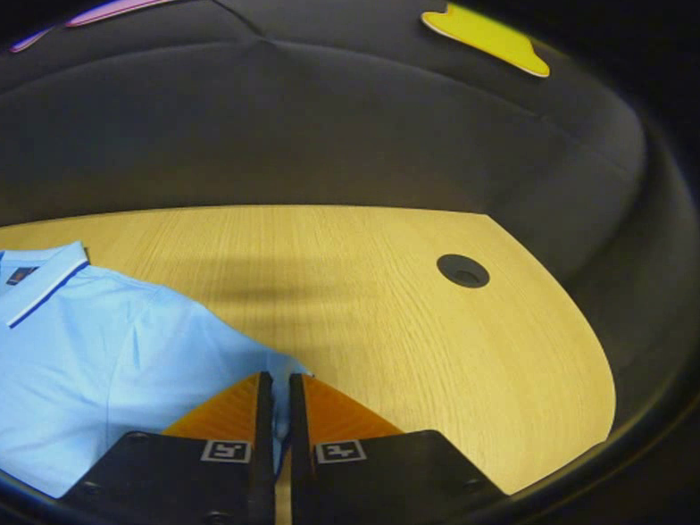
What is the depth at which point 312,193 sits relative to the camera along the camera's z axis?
0.306 m

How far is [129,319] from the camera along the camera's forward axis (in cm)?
13.3

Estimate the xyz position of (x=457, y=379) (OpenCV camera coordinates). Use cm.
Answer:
(8.0, 8.5, 15.4)

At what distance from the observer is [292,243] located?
0.791 feet

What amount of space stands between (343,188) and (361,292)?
6.39 inches

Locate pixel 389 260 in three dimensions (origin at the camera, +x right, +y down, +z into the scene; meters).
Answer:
(0.037, -0.003, 0.245)

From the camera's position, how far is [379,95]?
208 millimetres

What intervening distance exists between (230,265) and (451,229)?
26.1 centimetres

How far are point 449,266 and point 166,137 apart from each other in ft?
1.033

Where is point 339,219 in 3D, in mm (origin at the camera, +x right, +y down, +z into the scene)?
(-10, -53, 291)

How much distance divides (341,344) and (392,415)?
0.063 meters

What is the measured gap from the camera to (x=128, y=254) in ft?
0.623

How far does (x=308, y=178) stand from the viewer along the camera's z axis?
0.287m

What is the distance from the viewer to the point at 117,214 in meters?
0.238

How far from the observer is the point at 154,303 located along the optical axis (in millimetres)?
147

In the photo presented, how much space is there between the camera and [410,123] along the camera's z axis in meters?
0.242

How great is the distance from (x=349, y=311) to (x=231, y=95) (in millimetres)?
231

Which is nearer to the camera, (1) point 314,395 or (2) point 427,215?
(1) point 314,395

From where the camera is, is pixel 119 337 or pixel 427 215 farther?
pixel 427 215

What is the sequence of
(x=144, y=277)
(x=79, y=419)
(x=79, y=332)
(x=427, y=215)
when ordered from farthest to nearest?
(x=427, y=215)
(x=144, y=277)
(x=79, y=332)
(x=79, y=419)

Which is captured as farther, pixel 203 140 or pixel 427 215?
pixel 427 215

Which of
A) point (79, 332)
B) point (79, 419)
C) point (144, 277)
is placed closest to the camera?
point (79, 419)

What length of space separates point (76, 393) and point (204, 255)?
171 mm
